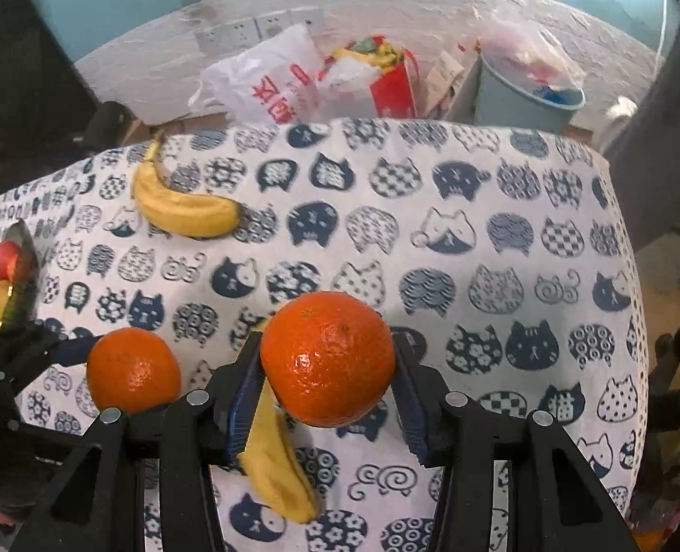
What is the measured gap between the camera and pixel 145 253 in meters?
0.24

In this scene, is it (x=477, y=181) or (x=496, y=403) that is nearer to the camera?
(x=496, y=403)

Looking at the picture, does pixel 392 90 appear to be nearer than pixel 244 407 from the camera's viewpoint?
No

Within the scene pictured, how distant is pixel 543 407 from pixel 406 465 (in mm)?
101

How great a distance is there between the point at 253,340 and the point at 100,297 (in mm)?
225

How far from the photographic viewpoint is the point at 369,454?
17.0 centimetres

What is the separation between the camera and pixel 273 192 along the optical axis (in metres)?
0.24

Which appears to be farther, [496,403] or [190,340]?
[190,340]

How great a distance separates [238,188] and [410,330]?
181 mm

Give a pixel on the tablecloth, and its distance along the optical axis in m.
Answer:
[438,203], 0.222 m

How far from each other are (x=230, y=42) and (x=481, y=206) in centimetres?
74.5

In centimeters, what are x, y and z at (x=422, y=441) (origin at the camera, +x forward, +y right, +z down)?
(6.8, 2.2, 4.3)

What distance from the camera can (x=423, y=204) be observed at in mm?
223

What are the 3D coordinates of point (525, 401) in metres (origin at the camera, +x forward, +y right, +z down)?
(0.165, 0.126, 0.086)

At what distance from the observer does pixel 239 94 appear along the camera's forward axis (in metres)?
0.55

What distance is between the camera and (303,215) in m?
0.23

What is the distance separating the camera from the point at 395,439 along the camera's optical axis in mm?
173

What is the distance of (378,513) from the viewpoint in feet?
0.49
